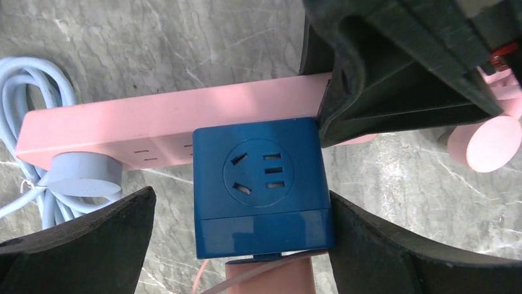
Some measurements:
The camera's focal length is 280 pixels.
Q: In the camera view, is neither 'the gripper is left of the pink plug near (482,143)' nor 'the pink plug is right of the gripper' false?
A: yes
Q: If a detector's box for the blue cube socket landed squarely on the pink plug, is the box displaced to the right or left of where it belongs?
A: right
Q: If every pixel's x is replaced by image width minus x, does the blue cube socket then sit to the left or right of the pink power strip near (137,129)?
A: left
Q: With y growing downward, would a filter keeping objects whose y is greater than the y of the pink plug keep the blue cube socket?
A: yes
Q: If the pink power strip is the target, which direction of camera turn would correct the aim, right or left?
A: left
